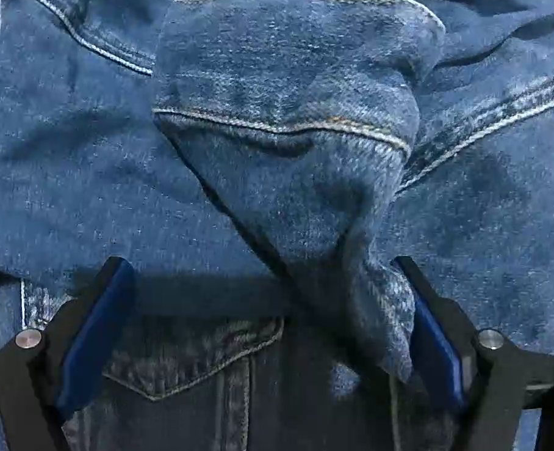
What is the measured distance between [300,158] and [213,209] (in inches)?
1.65

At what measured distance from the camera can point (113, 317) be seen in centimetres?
9.3

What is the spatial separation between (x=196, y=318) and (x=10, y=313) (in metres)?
0.073

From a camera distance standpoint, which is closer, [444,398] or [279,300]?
[444,398]

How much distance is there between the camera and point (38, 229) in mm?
115

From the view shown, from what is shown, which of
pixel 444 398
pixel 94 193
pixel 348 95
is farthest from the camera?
pixel 94 193

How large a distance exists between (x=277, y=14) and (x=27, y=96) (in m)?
0.095

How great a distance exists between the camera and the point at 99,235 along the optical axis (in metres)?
0.123

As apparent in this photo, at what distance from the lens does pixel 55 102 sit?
113 millimetres

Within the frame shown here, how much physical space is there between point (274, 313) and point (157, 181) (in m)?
0.064

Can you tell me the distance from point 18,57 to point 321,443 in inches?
6.93

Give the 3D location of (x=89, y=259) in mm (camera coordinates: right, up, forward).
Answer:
(-65, -14, 120)

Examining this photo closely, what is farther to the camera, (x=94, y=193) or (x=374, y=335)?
(x=94, y=193)

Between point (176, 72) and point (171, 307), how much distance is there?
87 millimetres

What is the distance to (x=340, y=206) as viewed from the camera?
10.7 cm

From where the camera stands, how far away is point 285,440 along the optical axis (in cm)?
11.8

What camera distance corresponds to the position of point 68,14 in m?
0.114

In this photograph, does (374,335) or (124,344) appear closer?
(374,335)

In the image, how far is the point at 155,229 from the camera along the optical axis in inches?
5.08

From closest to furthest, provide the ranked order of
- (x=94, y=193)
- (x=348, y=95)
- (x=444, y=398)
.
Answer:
(x=444, y=398)
(x=348, y=95)
(x=94, y=193)

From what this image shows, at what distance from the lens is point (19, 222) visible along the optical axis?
0.112m

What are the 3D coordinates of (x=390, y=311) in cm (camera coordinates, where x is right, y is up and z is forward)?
(3.1, -2.4, 9.7)

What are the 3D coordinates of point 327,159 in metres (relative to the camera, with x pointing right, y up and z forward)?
(0.014, 0.018, 0.104)
